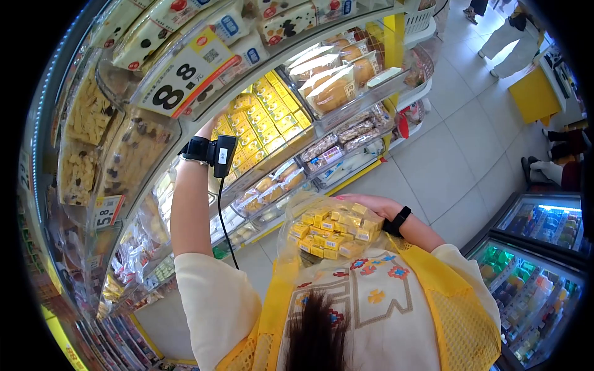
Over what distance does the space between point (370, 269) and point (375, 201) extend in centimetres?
18.4

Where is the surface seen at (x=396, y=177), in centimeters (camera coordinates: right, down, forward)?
(64.7, -11.9, 126.8)

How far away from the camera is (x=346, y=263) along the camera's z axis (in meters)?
0.315

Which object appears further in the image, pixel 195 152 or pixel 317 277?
pixel 317 277

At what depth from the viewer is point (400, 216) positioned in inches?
14.74

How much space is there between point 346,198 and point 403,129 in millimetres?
472

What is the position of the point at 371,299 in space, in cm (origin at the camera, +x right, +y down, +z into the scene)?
(8.1, 13.3, 20.6)

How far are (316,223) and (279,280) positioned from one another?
5.48 inches

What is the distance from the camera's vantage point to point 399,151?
1256mm

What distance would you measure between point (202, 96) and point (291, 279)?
290 millimetres

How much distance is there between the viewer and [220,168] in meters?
0.281

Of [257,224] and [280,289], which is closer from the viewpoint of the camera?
[280,289]

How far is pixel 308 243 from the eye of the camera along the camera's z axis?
0.357 meters

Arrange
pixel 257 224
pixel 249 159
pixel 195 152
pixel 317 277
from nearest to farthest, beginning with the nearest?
pixel 195 152 < pixel 317 277 < pixel 249 159 < pixel 257 224

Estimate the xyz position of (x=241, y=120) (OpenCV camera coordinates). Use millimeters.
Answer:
(-140, -158, 368)

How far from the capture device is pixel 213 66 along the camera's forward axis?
0.130m

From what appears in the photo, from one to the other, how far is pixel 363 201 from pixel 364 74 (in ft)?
0.936

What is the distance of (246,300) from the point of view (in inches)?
10.03

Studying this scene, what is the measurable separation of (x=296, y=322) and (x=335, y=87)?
33.5 centimetres

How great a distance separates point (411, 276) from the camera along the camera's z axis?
220 mm

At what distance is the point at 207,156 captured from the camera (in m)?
0.267

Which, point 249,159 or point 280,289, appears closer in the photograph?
point 280,289

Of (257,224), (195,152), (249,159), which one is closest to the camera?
(195,152)
